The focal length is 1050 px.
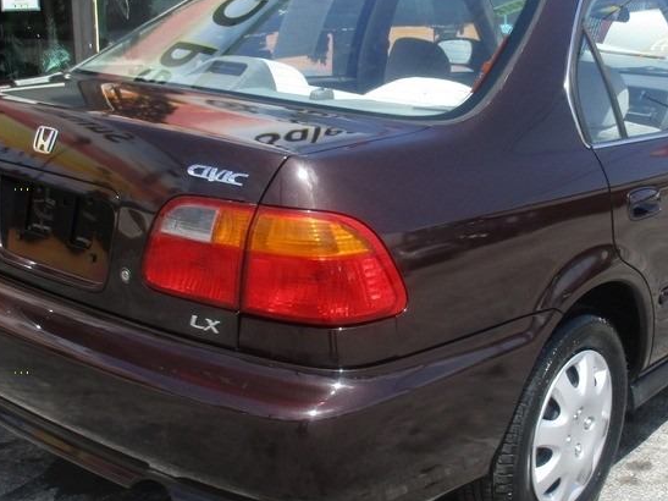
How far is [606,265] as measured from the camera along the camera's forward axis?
2.84 metres

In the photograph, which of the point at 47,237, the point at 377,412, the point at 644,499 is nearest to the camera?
the point at 377,412

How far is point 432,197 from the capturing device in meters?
2.37

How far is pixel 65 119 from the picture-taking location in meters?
2.64

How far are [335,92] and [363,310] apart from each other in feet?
2.93

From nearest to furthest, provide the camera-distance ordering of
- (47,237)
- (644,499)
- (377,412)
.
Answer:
(377,412), (47,237), (644,499)

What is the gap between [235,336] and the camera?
229cm

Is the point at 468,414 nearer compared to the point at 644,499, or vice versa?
the point at 468,414

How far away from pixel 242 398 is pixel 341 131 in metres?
0.67

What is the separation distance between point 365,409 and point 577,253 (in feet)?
2.77

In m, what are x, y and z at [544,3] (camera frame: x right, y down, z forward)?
(0.60, -0.71, 2.95)

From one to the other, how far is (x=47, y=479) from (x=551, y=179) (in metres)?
1.84

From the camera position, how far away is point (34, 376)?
103 inches

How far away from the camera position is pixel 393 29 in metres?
3.12

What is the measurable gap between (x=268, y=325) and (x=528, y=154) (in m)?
0.85

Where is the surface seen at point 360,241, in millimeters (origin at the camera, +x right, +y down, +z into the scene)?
(58, -20, 2225)

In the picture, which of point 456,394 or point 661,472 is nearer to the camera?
point 456,394

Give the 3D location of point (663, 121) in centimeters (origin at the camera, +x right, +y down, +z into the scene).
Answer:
(106, -41, 330)

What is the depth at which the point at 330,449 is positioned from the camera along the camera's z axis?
2.18 meters

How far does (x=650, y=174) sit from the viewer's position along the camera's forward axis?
3.06 meters

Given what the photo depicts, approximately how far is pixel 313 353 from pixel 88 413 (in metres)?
0.62

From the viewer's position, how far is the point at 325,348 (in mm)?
2218
